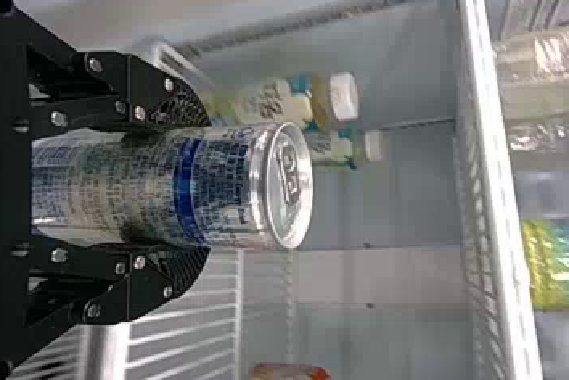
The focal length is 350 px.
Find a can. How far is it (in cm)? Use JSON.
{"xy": [188, 187], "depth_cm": 13.2}
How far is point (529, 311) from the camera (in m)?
0.18
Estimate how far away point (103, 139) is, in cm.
15.4
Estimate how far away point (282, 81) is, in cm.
30.9
